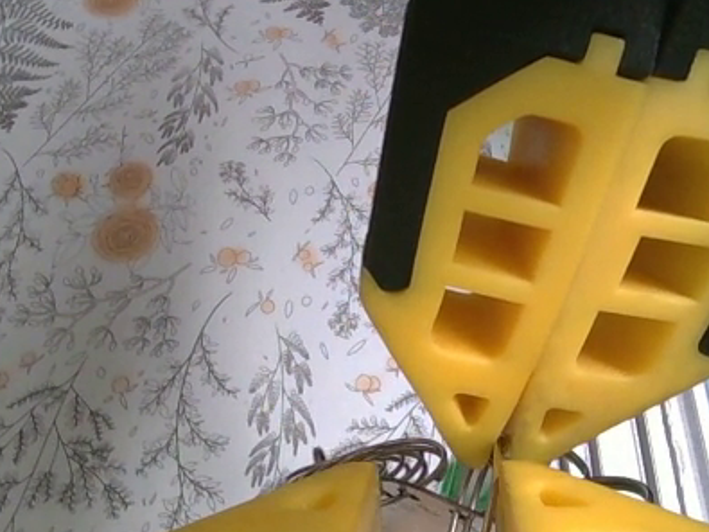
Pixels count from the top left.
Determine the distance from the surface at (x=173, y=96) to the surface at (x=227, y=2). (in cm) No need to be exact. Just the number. 10
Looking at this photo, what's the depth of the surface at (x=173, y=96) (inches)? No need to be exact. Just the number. 20
